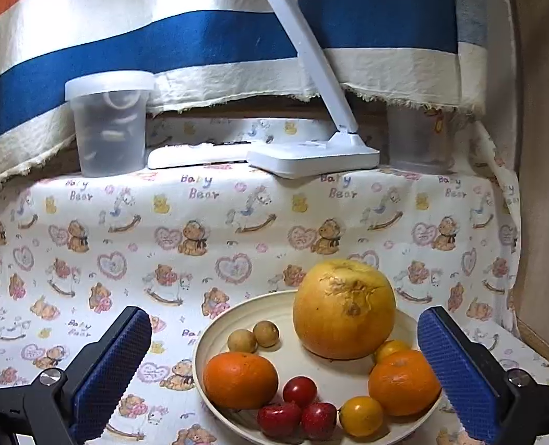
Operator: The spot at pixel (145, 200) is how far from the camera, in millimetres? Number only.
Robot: 289
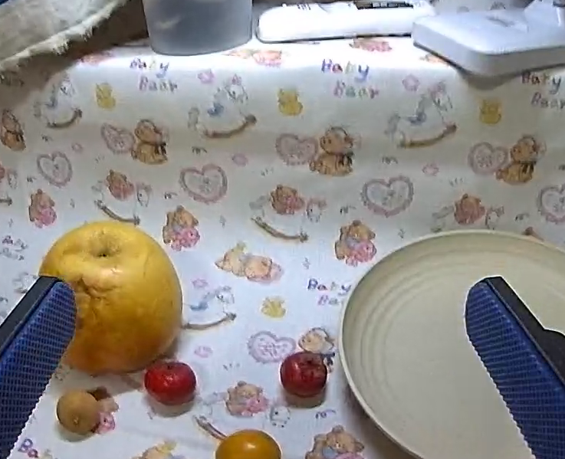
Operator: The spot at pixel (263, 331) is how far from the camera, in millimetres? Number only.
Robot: 292
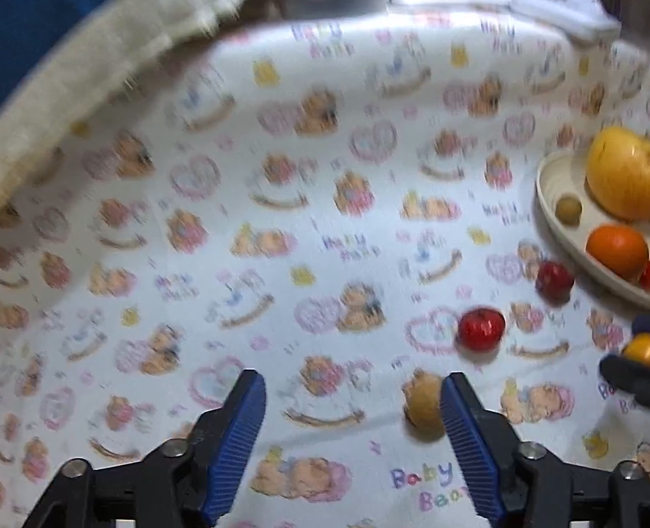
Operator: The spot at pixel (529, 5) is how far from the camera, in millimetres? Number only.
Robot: 208
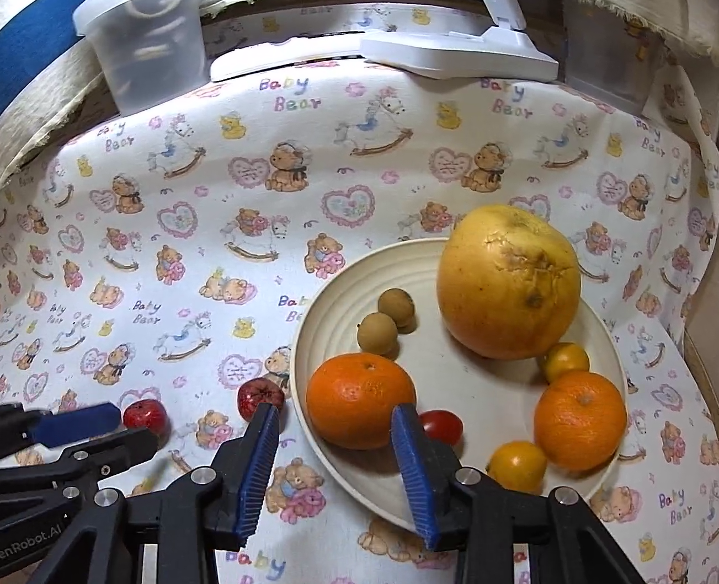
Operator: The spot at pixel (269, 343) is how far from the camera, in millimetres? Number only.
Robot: 209
